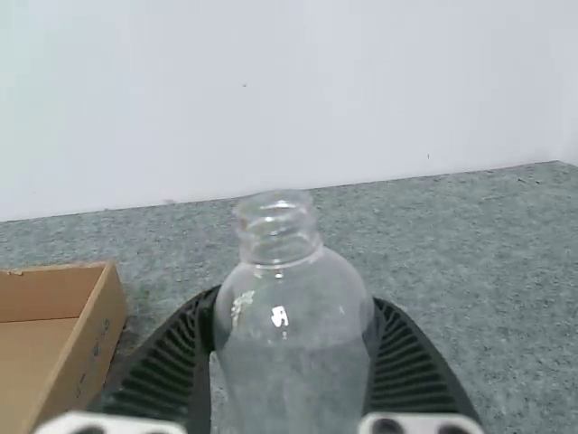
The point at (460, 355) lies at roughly 292 mm from the camera.
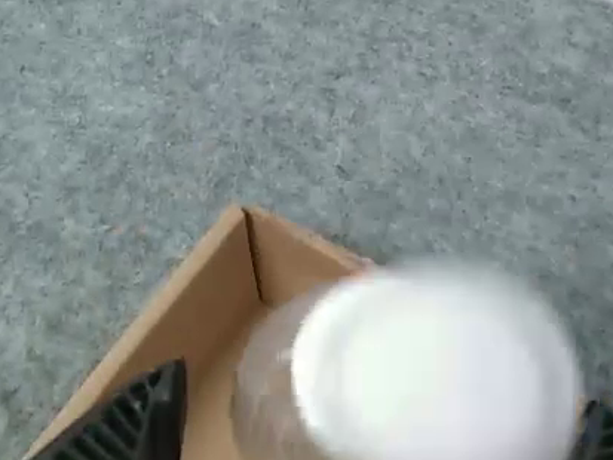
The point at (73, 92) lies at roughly 251 mm from the camera.
